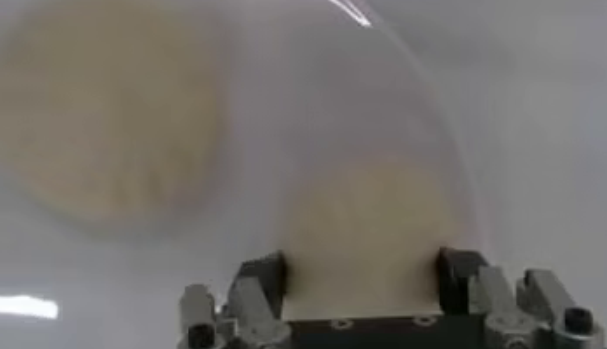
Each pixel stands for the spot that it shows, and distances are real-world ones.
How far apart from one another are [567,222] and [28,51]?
25.6cm

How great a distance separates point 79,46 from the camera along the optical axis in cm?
21.3

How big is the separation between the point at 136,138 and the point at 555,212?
204mm

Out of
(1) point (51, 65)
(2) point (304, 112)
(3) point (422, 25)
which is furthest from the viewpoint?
(3) point (422, 25)

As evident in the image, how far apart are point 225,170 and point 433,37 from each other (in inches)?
4.64

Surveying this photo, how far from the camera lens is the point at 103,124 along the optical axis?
21.7cm

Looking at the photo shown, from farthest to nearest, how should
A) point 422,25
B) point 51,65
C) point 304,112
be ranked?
point 422,25 > point 304,112 > point 51,65

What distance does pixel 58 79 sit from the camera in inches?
8.36

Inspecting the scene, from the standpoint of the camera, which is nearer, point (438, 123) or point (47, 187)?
point (47, 187)

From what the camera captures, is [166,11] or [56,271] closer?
[166,11]

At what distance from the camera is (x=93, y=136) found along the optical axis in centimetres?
21.7

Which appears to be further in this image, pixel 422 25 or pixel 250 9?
pixel 422 25

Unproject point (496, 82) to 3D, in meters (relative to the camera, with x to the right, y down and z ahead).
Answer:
(0.095, -0.045, 0.279)

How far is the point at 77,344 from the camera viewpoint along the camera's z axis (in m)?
0.251

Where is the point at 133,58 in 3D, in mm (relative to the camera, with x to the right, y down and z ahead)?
(-64, -44, 218)

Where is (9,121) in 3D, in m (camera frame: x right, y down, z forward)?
(-0.105, -0.019, 0.212)

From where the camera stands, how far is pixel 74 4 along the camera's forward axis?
0.691ft

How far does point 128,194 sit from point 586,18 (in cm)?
24.7

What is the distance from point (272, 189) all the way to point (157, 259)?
58 mm

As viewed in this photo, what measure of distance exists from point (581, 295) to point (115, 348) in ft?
0.738

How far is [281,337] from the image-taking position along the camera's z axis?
0.151m

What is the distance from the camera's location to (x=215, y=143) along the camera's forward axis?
23.0 centimetres

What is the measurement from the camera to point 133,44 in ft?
0.713
